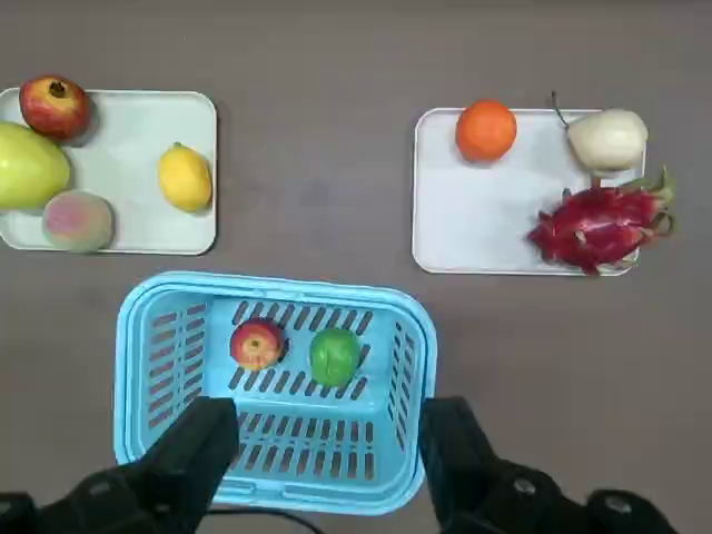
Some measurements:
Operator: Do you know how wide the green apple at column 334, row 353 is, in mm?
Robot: Looks like 66 mm.
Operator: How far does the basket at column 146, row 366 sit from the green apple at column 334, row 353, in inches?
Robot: The distance is about 8 in.
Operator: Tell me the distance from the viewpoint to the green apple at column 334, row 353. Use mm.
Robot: That's 532 mm.
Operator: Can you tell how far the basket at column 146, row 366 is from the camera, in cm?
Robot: The depth is 45 cm.
